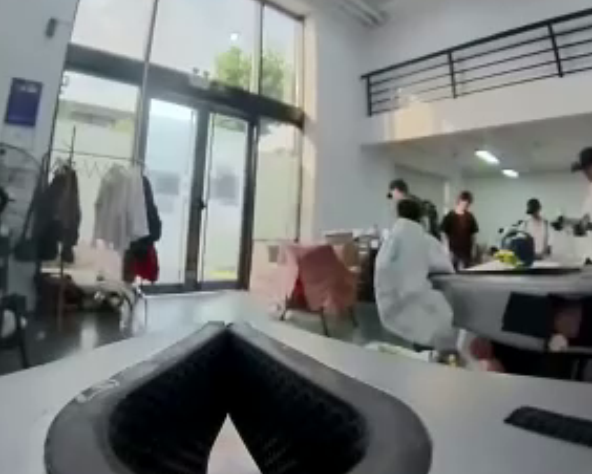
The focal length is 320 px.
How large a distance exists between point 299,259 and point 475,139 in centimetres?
360.0

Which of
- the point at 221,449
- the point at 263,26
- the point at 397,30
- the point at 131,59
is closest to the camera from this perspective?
the point at 221,449

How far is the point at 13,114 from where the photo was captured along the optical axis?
1.982 metres

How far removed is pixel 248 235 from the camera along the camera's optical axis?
14.452 feet

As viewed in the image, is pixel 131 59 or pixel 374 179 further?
pixel 374 179

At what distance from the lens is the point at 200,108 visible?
143.53 inches

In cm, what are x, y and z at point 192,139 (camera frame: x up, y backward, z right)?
(118.8, -362.6, -125.8)

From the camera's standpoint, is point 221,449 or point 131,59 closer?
point 221,449

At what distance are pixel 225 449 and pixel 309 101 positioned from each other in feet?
16.266

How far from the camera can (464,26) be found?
409.6 cm

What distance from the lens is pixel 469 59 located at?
4144mm

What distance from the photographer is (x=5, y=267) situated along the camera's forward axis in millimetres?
2090

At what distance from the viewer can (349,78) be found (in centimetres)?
517.4

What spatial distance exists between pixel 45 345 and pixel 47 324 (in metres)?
0.424

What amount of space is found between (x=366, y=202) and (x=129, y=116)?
13.662 ft

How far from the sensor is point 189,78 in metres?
3.422

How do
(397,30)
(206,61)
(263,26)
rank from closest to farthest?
(206,61), (263,26), (397,30)

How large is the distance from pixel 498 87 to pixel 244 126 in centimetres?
360.0

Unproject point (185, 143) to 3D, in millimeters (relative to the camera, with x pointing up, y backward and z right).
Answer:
(1119, -3569, -1318)

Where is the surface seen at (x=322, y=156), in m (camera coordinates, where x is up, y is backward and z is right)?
(1.228, -4.855, 0.427)

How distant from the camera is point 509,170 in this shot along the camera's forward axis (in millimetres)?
6160

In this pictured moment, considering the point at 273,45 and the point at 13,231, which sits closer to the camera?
the point at 13,231

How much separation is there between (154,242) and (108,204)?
1.973 ft
